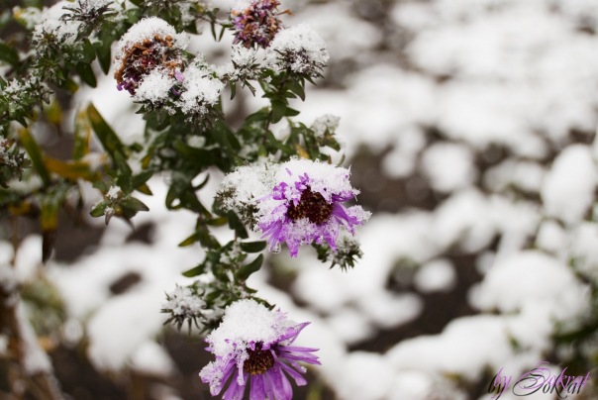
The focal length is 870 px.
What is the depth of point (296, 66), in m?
0.231
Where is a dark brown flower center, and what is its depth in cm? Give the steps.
Pixel: (148, 59)
Edges: (114, 76), (174, 47)
Apparent size = √((174 − 114)² + (76 − 47)²) = 67 px
Actual size ≈ 1.8 cm
Depth = focal length × actual size / apparent size = 870 × 1.8 / 67 = 23.4 cm
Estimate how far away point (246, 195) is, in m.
0.231
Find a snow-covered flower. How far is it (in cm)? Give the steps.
Pixel: (294, 201)
Edges: (219, 189), (369, 213)
Apparent size = √((369 − 219)² + (213 − 189)²) = 152 px
Actual size ≈ 4.0 cm
Depth = focal length × actual size / apparent size = 870 × 4.0 / 152 = 22.9 cm
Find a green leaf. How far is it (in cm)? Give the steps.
Pixel: (108, 138)
Edges: (88, 106), (129, 172)
Apparent size = √((129 − 88)² + (172 − 106)²) = 78 px
Actual size ≈ 2.7 cm
Depth = focal length × actual size / apparent size = 870 × 2.7 / 78 = 30.1 cm
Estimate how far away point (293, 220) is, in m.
0.228
